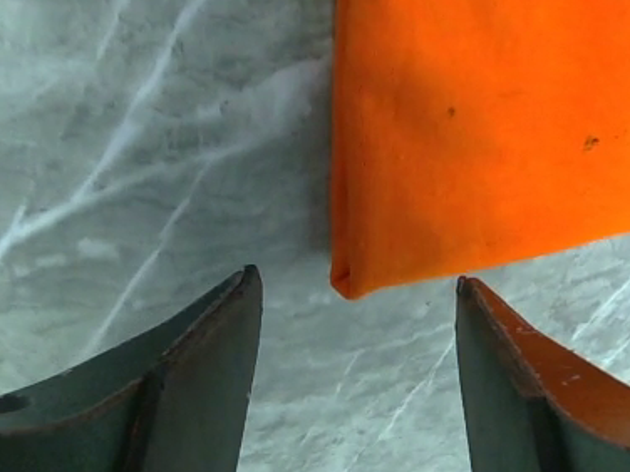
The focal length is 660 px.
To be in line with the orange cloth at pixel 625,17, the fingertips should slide 6.6 cm to the right.
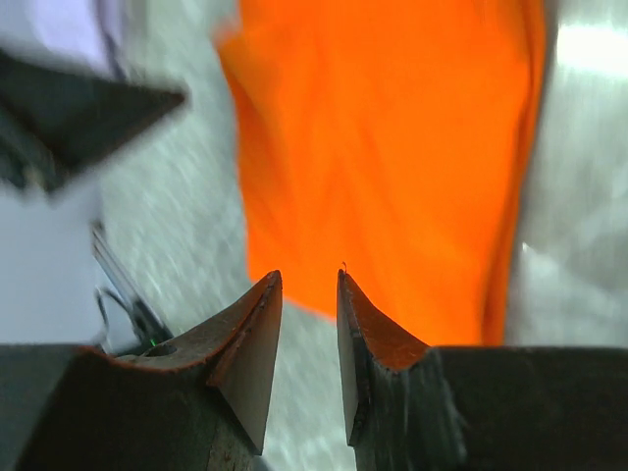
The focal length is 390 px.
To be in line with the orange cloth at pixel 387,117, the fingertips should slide 3.5 cm to the right.
